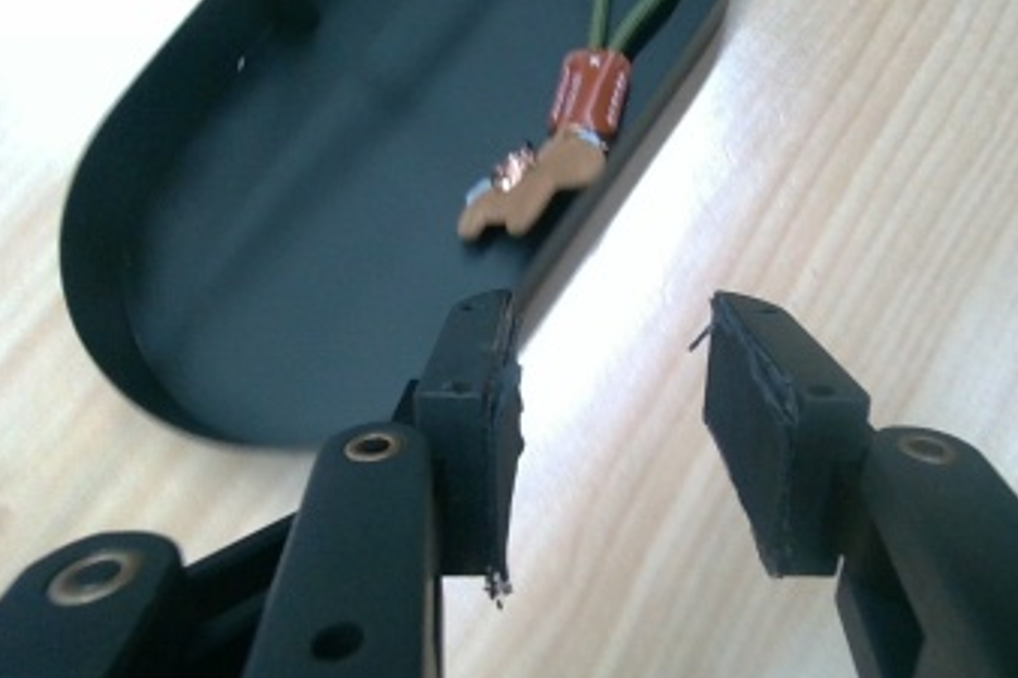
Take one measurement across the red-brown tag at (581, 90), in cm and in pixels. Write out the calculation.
True span ≈ 2.4 cm
Opposite edges: (558, 88), (624, 96)
Span in the image = √((624 - 558)² + (96 - 88)²) = 66 px
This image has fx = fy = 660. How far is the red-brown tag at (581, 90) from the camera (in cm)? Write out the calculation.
Distance from the camera = focal length × true span / span in the image = 660 × 2.4 / 66 = 24.0 cm
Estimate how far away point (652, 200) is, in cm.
24.0
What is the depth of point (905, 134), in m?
0.241
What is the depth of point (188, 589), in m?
0.062
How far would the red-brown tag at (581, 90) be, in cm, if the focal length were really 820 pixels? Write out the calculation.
Distance from the camera = focal length × true span / span in the image = 820 × 2.4 / 66 = 29.8 cm
